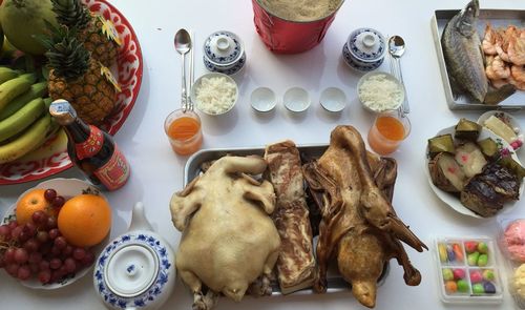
Figure out the length of the metal spoon at pixel x=183, y=50.
18.1 cm
Does the plastic box of candy at pixel x=467, y=270 stretch wider than 9 cm? (Y/N)
Y
What's the actual width across the metal serving tray at pixel x=306, y=152?
41.7 cm
closest to cam between the metal spoon at pixel x=183, y=50 and the plastic box of candy at pixel x=467, y=270?
The plastic box of candy
Let's figure out how wide the pineapple at pixel x=79, y=76 is.
11.1 cm
